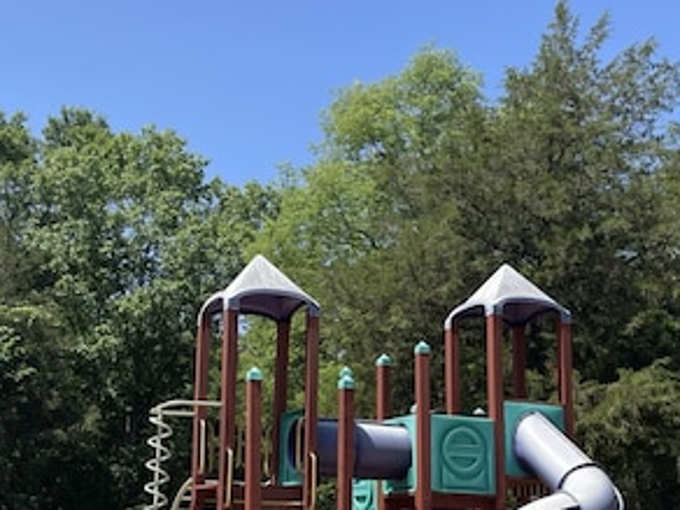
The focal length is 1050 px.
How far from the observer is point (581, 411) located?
18.9m

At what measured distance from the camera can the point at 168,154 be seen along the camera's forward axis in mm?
38111

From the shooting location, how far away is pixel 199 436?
11.9 metres

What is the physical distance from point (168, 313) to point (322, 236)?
4984mm

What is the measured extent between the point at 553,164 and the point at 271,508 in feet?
41.0

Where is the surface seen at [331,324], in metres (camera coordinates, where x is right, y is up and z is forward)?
(-0.18, -1.47, 22.04)

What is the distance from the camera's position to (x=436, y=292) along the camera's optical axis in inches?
834

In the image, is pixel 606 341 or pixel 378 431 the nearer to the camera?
pixel 378 431

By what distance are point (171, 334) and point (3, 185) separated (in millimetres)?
14230

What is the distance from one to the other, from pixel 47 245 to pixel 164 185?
6335mm

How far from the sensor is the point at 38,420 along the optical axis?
86.4 ft

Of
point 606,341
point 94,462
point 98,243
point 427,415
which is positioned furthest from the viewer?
point 98,243

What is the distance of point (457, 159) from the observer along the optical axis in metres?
22.3

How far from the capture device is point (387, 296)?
844 inches

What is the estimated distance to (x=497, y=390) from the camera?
40.9 ft

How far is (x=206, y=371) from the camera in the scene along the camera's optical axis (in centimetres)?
1278

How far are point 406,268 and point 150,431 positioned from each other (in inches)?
468

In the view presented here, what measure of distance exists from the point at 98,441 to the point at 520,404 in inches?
720

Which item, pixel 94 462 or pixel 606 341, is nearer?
pixel 606 341

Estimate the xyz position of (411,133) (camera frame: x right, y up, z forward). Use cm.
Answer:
(206, 356, 3184)

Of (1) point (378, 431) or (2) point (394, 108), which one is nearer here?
(1) point (378, 431)

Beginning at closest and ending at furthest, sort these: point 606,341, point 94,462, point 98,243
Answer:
1. point 606,341
2. point 94,462
3. point 98,243

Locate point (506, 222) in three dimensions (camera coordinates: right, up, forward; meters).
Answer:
(3.30, 0.63, 21.56)
